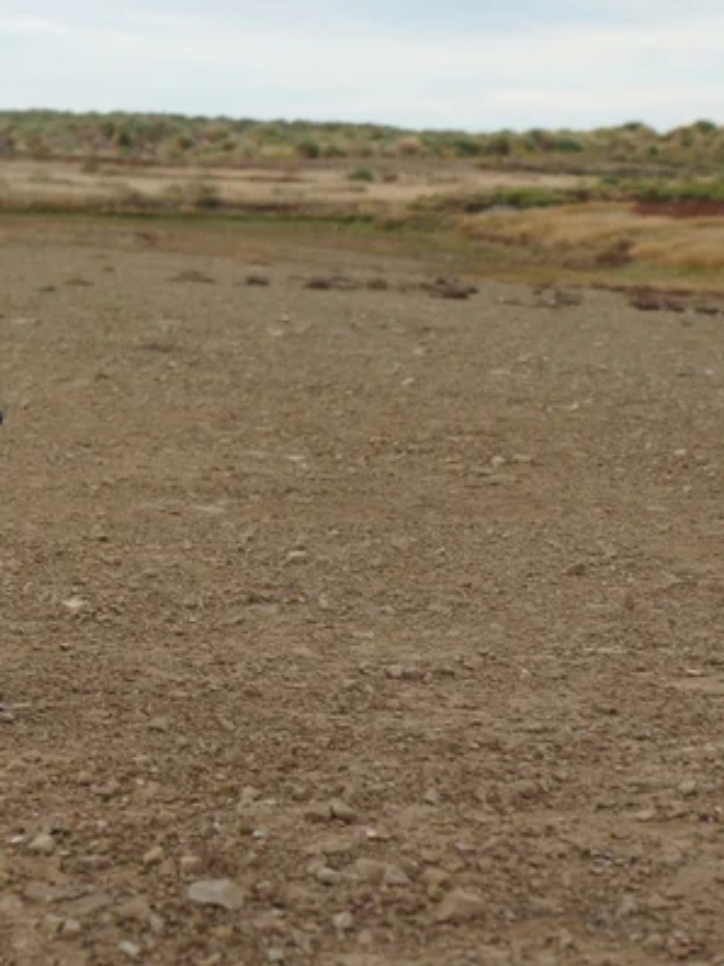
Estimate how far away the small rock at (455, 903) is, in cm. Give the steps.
Edges: (433, 910), (485, 903)
Actual size ≈ 14.4 cm
Size in the image = sqrt((485 - 433)^2 + (910 - 903)^2) = 52 px
Focal length ≈ 1720 px
Distance = focal length * actual size / size in the image = 1720 * 14.4 / 52 = 476.3 cm
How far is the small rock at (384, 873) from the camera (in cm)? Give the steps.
Edges: (351, 867), (408, 877)
Actual size ≈ 16.9 cm
Size in the image = sqrt((408 - 351)^2 + (877 - 867)^2) = 58 px
Distance = focal length * actual size / size in the image = 1720 * 16.9 / 58 = 501.2 cm
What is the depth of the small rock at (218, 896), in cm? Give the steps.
Edges: (186, 888), (244, 899)
Actual size ≈ 16.5 cm
Size in the image = sqrt((244 - 186)^2 + (899 - 888)^2) = 59 px
Distance = focal length * actual size / size in the image = 1720 * 16.5 / 59 = 481.0 cm
